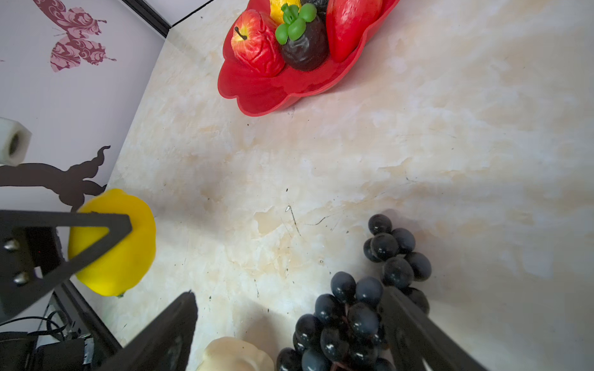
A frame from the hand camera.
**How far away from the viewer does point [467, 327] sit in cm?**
15.0 cm

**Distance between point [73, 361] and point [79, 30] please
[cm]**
69.2 cm

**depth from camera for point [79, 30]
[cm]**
52.4 cm

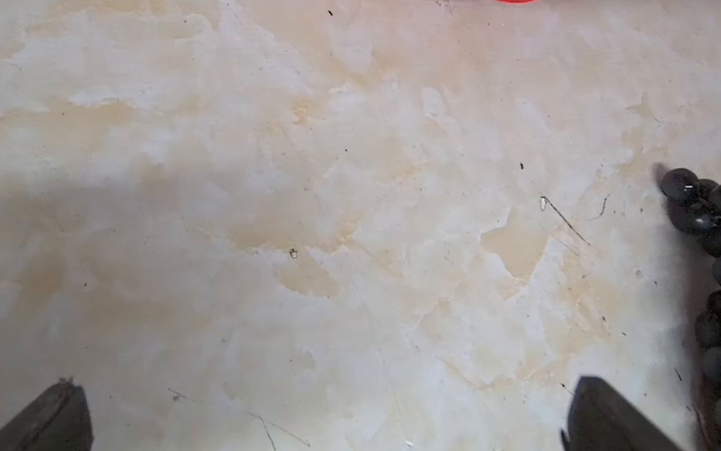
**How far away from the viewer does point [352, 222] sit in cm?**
23.7 cm

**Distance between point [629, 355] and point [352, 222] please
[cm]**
15.7 cm

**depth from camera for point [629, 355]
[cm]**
28.6 cm

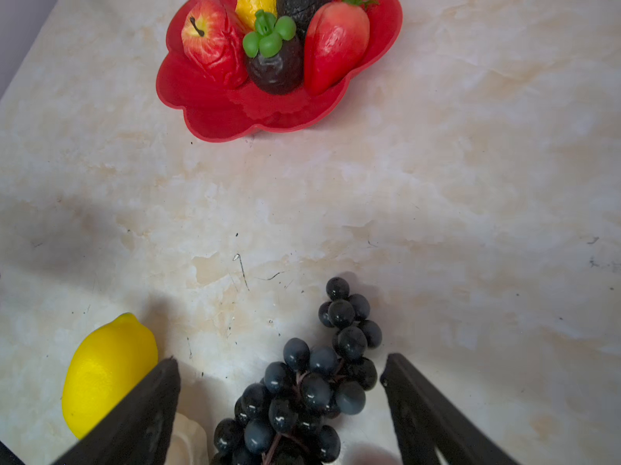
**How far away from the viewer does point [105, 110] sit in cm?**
34.5 cm

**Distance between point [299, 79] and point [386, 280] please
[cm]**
20.2 cm

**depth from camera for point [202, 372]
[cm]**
22.5 cm

